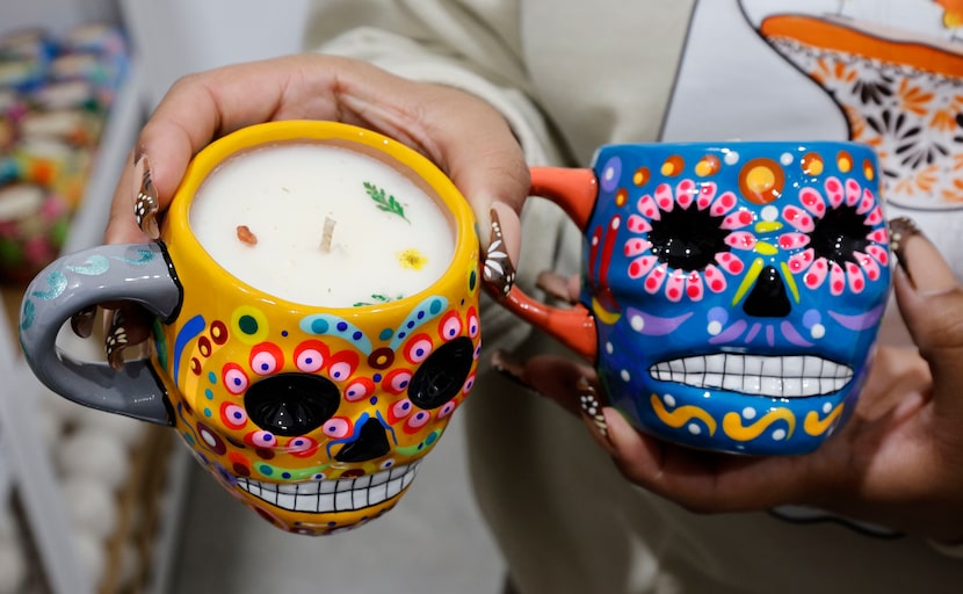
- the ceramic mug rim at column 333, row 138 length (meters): 0.086
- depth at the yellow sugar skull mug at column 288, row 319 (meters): 0.358
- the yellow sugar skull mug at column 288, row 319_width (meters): 0.123
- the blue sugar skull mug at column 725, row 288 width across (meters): 0.109
